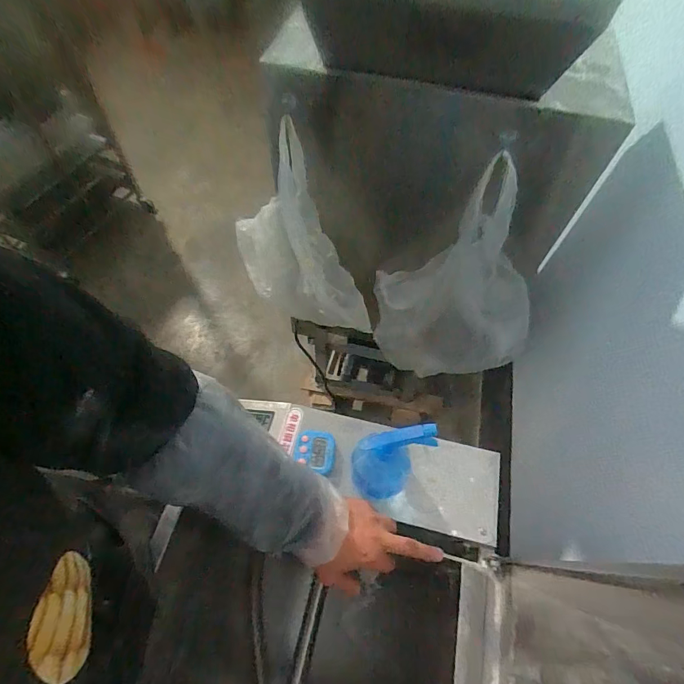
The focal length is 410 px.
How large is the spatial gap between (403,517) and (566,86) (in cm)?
72.7

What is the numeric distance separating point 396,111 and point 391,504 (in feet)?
2.112

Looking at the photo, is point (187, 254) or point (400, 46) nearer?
point (400, 46)

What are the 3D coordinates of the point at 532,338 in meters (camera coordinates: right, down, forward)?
(0.435, -0.008, 0.930)

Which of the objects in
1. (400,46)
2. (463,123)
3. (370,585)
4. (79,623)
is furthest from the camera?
(370,585)

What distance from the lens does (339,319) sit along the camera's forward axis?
3.126 ft

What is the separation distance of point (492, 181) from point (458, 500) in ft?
1.767

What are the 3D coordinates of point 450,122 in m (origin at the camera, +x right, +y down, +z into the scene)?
(0.184, -0.372, 0.689)

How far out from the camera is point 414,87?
2.015ft

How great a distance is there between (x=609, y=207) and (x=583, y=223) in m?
0.073

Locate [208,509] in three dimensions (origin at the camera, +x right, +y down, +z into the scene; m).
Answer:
(-0.132, 0.165, 0.400)

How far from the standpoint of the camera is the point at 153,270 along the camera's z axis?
6.955 ft

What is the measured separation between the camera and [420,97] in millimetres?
632

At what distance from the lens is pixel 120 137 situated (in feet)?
6.872

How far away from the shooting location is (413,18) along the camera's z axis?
42.4 centimetres

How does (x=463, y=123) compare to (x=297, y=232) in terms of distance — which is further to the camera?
(x=297, y=232)

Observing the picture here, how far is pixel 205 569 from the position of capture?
0.779 m

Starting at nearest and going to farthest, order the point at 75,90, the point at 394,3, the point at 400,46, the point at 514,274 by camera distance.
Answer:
the point at 394,3
the point at 400,46
the point at 514,274
the point at 75,90

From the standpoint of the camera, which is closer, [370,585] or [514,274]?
[514,274]

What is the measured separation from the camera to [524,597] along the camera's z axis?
53.3cm

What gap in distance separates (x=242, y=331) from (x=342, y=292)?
99.0 centimetres

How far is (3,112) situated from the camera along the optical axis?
165.5 centimetres

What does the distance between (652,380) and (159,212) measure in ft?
7.238
